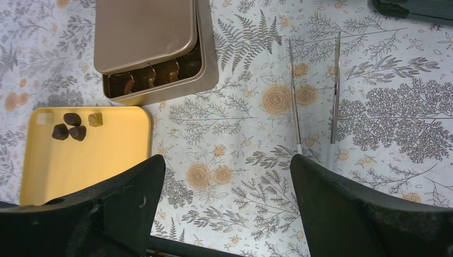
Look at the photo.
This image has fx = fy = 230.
Would you say the chocolate at [78, 133] is left or right of the gripper? Tell me briefly.
=> To line up with the chocolate at [78, 133], the gripper must shift left.
The gold tin at [210, 64]: nearer than 500 millimeters to the end effector's fingertips? Return a boolean.
=> True
In this image, is the yellow tray at [101, 160] less than 900 millimeters from the tips of the fingers? Return a boolean.
=> True
